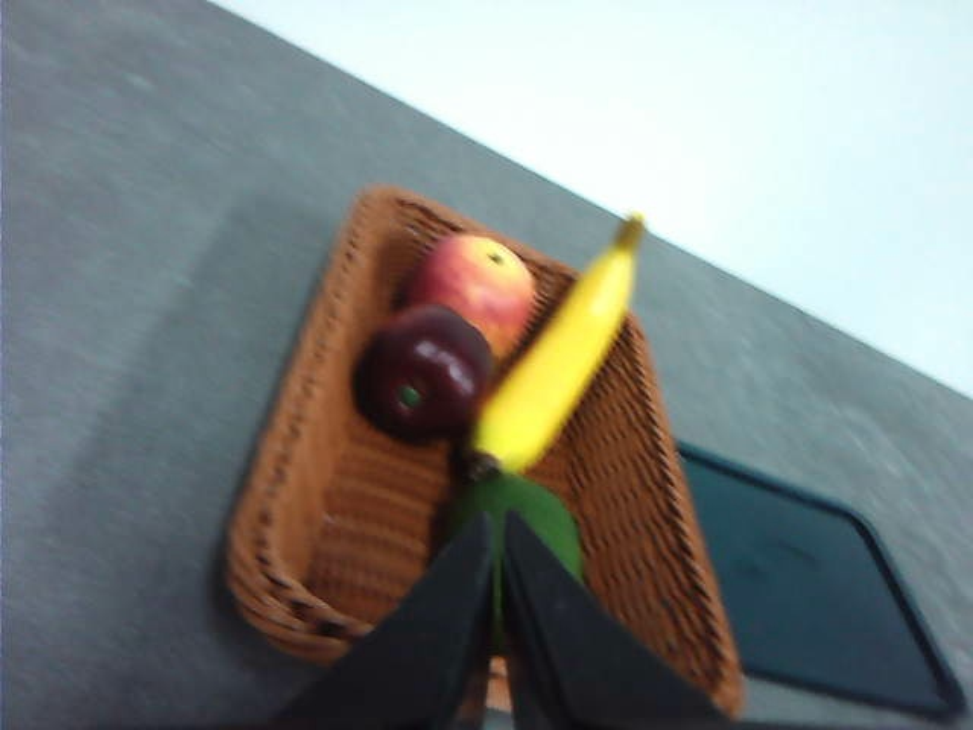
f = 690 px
1. Should the end effector go left or right so it's aligned with the basket at 297,519?
a. right b. left
b
2. How far forward must the end effector still travel before its fingertips draw level with the basket at 297,519?
a. 10 centimetres b. 22 centimetres c. 2 centimetres d. 5 centimetres
a
